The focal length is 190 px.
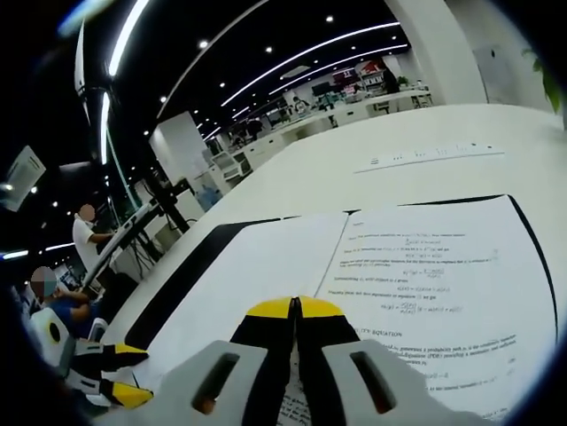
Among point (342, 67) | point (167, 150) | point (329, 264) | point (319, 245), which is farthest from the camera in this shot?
point (342, 67)

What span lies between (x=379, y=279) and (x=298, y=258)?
82 millimetres

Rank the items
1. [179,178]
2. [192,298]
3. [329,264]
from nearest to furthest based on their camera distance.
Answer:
1. [329,264]
2. [192,298]
3. [179,178]

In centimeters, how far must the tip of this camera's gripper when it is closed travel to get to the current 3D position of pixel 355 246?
6.9

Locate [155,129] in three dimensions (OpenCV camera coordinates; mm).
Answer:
(-3306, -2157, 3310)

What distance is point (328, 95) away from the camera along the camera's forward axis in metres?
4.62

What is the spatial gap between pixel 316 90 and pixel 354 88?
1438 mm

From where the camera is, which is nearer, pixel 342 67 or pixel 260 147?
pixel 260 147

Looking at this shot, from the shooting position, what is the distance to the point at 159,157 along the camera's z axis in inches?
150.70

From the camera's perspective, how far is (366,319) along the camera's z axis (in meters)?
0.10

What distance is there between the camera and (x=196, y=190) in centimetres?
394.1

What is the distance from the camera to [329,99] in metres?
4.70

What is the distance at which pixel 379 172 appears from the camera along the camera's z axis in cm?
26.0

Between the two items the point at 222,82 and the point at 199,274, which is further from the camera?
the point at 222,82

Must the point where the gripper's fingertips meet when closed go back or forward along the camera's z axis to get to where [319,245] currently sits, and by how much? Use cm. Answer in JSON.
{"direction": "forward", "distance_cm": 5.1}

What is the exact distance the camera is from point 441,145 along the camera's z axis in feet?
0.79

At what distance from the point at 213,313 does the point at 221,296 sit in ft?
0.07

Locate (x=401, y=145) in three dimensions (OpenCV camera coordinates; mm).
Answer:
(226, -147, 313)

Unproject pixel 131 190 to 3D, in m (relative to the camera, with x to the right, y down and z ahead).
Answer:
(-0.350, -0.059, 0.297)

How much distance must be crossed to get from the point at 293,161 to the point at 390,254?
1.560 feet

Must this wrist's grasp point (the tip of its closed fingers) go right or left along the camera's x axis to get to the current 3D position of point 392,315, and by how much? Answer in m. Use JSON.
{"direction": "right", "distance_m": 0.056}

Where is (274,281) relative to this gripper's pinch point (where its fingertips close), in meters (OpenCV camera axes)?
(-0.019, -0.003, 0.038)

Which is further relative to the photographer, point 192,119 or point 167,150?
point 192,119

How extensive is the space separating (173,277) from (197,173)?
14.413 ft

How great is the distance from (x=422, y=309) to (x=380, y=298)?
0.096 feet

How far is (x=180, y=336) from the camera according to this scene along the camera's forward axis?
5.76 inches

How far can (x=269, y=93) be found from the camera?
206.85 inches
